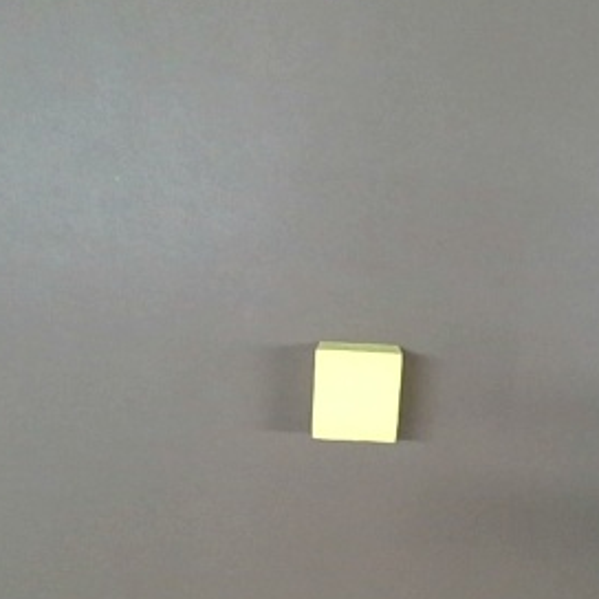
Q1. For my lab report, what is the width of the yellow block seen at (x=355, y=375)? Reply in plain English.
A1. The width of the yellow block seen at (x=355, y=375) is 59 mm.

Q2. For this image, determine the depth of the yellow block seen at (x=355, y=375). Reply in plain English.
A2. From the look of it, the yellow block seen at (x=355, y=375) is 591 mm from the camera.

